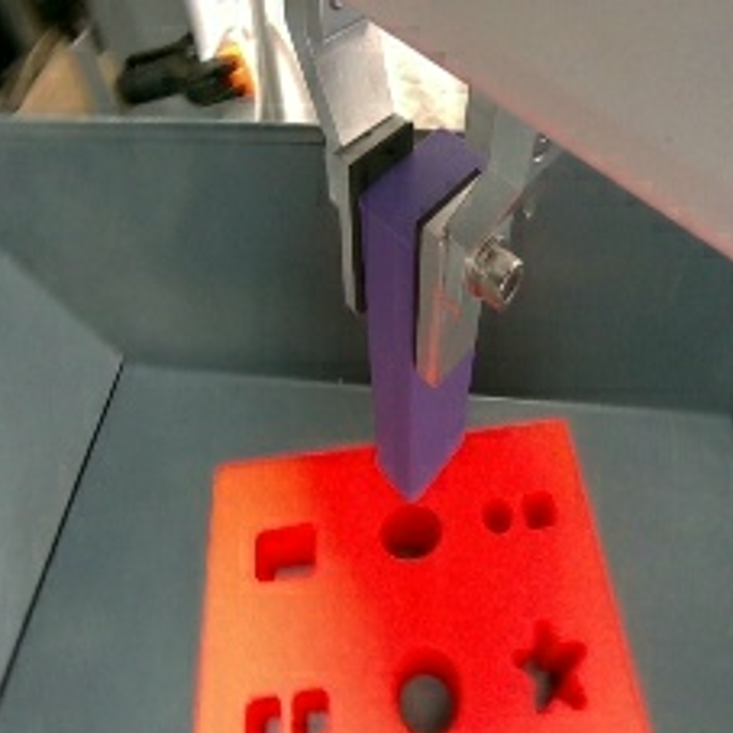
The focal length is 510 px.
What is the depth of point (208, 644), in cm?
27.7
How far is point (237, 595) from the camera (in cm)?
28.8
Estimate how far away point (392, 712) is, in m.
0.259
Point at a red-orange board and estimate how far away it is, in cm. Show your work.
Position in the image: (330, 592)
Opposite edges: (205, 624), (621, 624)
Size in the image = 621 - 205 = 416 px
Real size ≈ 23.0 cm
Depth = focal length · real size / size in the image = 510 · 23.0 / 416 = 28.2 cm
